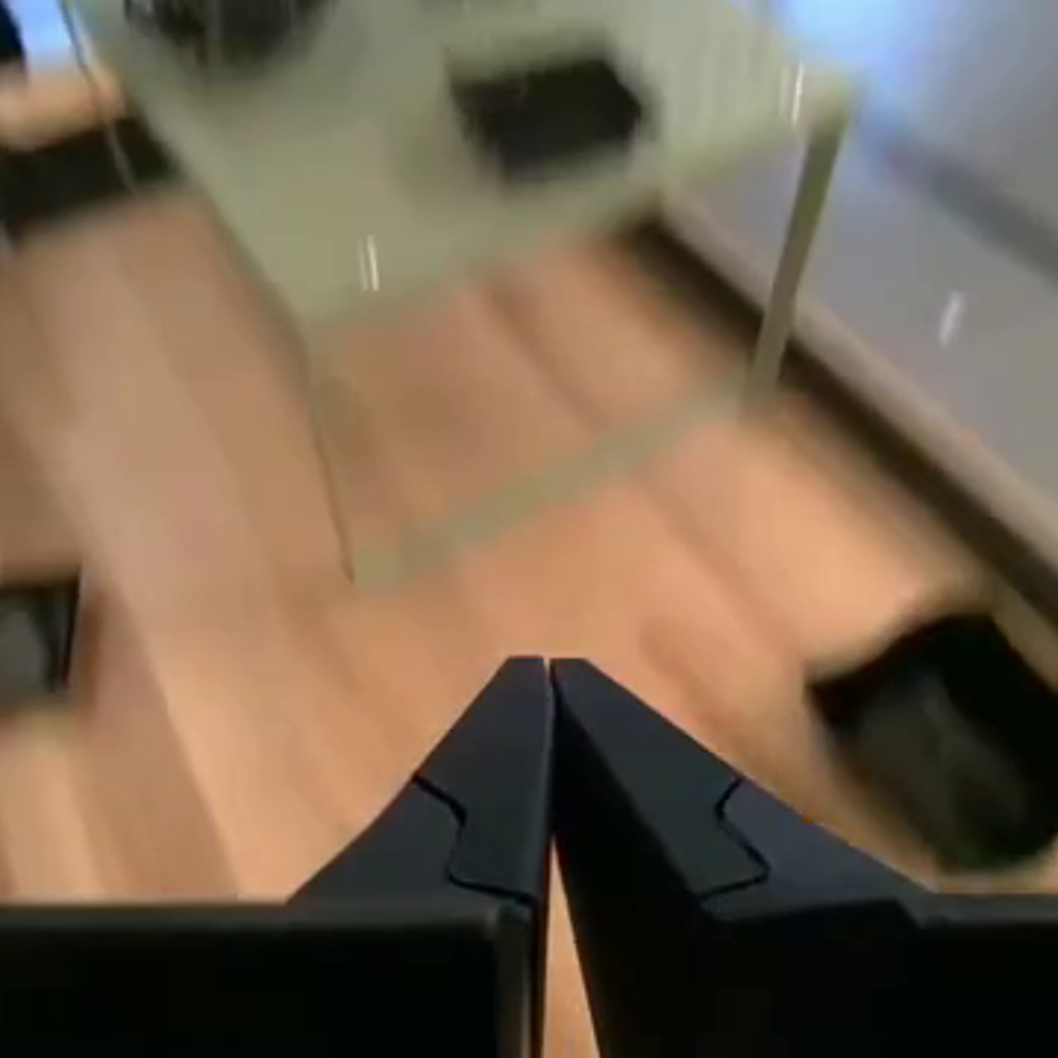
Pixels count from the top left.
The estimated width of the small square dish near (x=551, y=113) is 6.0 cm.
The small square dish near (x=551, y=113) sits 31.2 cm from the camera.
